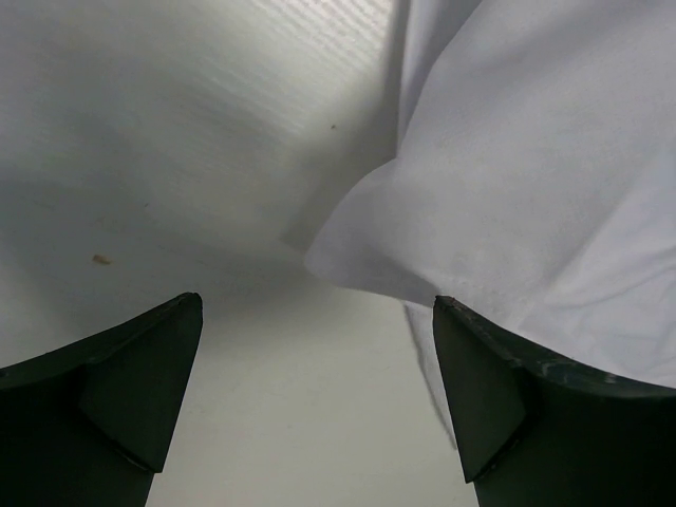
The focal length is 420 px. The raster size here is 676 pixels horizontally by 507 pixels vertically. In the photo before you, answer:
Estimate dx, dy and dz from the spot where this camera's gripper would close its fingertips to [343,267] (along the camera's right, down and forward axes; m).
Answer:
(0.012, -0.012, 0.037)

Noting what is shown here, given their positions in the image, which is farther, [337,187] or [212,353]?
[212,353]

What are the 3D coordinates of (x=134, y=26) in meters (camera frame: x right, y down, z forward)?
(-0.057, -0.067, 0.119)

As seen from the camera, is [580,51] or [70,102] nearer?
[70,102]

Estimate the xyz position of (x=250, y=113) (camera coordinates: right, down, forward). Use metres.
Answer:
(-0.027, -0.049, 0.142)

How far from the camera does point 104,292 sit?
0.163 m

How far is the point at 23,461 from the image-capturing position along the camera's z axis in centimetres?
6.7

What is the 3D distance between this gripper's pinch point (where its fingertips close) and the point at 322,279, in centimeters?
4.2

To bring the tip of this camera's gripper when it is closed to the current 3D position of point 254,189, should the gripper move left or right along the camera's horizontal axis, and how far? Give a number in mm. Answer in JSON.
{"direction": "left", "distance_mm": 24}

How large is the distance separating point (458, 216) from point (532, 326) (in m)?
0.111

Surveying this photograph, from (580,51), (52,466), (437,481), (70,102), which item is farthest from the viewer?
(437,481)

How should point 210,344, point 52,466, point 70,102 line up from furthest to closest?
point 210,344, point 70,102, point 52,466

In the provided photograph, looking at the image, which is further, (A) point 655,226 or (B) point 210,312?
(A) point 655,226

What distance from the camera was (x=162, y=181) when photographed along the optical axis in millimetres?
146

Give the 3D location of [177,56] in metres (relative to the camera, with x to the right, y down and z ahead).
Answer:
(-0.047, -0.062, 0.127)

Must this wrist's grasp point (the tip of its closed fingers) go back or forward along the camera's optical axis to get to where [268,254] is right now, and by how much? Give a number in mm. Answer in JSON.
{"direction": "forward", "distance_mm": 26}

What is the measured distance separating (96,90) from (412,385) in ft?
0.733

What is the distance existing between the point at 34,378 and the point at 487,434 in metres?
0.095

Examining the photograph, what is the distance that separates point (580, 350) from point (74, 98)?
1.048 ft

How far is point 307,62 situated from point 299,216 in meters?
0.058

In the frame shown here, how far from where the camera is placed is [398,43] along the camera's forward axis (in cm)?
14.3

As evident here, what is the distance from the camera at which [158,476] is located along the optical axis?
23.7 cm

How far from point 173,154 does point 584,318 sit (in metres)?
0.267

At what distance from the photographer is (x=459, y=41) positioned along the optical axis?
5.84 inches

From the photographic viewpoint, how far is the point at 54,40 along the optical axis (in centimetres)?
11.6

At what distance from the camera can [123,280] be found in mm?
163

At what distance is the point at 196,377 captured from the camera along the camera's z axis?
0.666 ft
